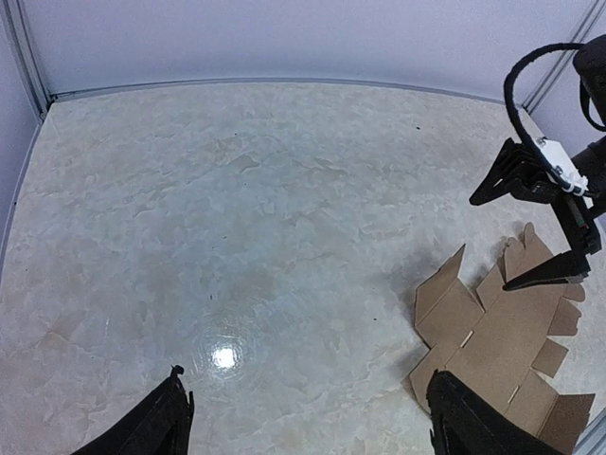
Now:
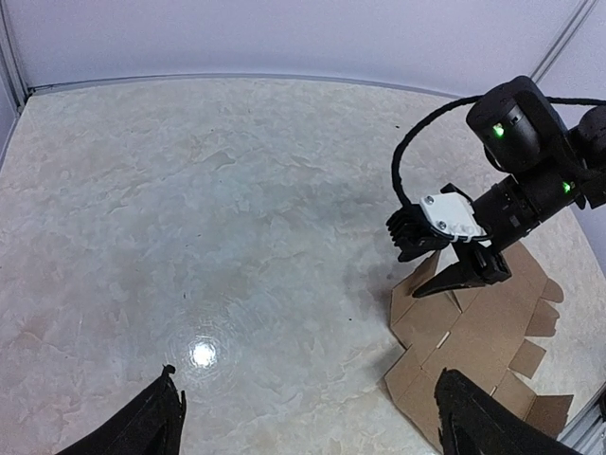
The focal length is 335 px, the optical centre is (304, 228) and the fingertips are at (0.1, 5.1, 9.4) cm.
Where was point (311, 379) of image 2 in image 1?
[337, 379]
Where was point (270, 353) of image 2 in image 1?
[296, 352]
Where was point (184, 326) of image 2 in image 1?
[210, 327]
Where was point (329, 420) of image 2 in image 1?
[353, 419]
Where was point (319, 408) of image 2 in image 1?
[344, 407]
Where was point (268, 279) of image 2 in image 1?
[294, 279]
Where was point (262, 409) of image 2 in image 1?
[288, 408]
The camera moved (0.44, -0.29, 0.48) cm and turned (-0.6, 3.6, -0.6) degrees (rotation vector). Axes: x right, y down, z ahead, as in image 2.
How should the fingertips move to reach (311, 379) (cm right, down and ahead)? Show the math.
Match in image 1: (337, 379)
Lens distortion: small
With the camera's turn undone = (337, 379) rotated by (0.6, -3.6, 0.6) degrees = (314, 374)
Parallax in y = 374 − 379 = -5 px, too small to triangulate
Depth ≈ 31.5 cm
Right of the camera ≈ 0.8 cm
Down from the camera ≈ 15.3 cm
From the fingertips = (right, down, depth) − fingertips = (0.8, 15.3, 31.5) − (0.1, 5.1, 9.4) = (0.7, 10.2, 22.1) cm
Would closing now pinch that exact spot? no
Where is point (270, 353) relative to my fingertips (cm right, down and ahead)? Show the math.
Match in image 1: (296, 352)
Lens distortion: small
With the camera's turn undone = (296, 352) rotated by (0.6, -3.6, 0.6) degrees = (274, 348)
Parallax in y = 348 − 353 = -5 px, too small to triangulate
Depth ≈ 32.0 cm
Right of the camera ≈ -3.4 cm
Down from the camera ≈ 12.6 cm
From the fingertips = (right, down, depth) − fingertips = (-3.4, 12.6, 32.0) − (0.1, 5.1, 9.4) = (-3.5, 7.5, 22.6) cm
Would closing now pinch that exact spot? no
